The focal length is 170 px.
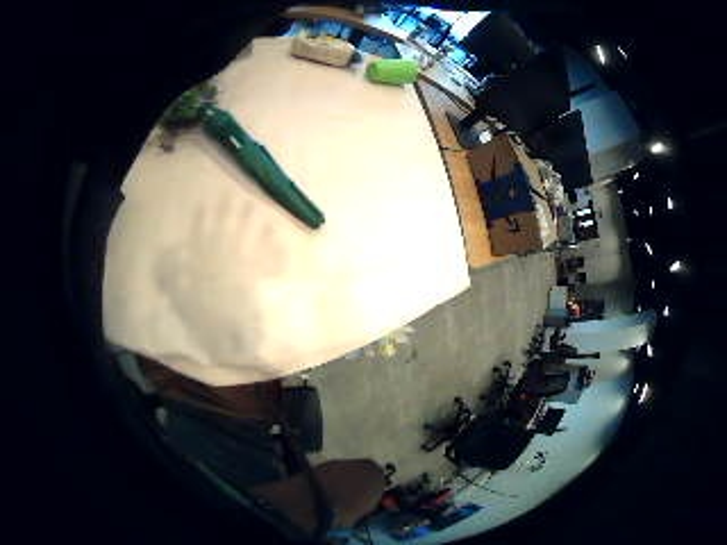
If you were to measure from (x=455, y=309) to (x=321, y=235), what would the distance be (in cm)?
164.9

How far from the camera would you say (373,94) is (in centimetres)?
29.0

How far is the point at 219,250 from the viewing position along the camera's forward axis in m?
0.167

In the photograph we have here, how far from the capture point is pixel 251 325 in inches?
7.32

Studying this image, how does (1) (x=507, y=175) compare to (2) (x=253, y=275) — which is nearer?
(2) (x=253, y=275)

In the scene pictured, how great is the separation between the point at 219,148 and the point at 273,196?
0.105 m

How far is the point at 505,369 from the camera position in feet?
5.197

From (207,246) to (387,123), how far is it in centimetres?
36.2

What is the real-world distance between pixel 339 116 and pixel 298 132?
83 millimetres

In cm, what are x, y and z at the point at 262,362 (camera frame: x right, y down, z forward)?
(-14.4, 15.7, 19.1)

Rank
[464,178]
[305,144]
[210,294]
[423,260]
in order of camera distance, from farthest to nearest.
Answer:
[464,178], [423,260], [305,144], [210,294]

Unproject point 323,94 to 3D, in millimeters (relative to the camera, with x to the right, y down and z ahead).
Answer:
(-77, -274, 240)

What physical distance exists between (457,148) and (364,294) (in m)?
0.508

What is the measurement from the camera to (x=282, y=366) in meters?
0.204

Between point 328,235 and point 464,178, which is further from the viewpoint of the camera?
point 464,178

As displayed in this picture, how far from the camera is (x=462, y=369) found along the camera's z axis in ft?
5.015

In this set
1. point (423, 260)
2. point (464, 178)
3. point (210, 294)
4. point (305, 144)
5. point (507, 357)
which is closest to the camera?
point (210, 294)

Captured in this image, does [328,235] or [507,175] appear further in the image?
[507,175]

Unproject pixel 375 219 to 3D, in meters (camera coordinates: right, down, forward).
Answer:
(0.014, -0.047, 0.279)

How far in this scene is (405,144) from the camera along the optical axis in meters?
0.319

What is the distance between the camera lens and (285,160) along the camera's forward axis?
0.214 meters

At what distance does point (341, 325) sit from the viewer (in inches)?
9.75

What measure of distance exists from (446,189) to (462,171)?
148 millimetres
